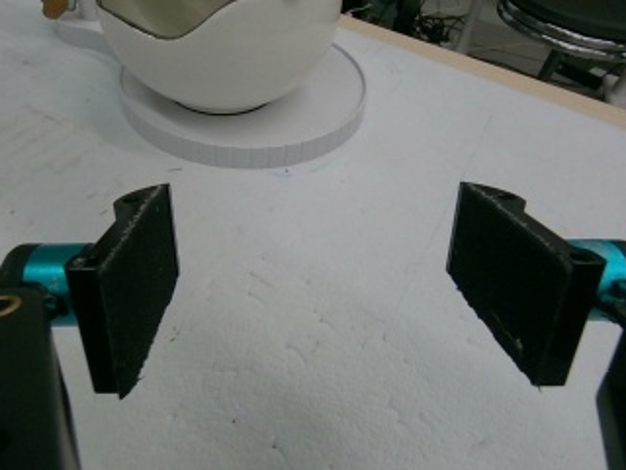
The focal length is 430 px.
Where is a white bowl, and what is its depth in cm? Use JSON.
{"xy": [223, 53], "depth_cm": 19.9}
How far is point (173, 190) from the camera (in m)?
0.230
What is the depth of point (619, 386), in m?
0.069
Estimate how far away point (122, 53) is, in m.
0.221
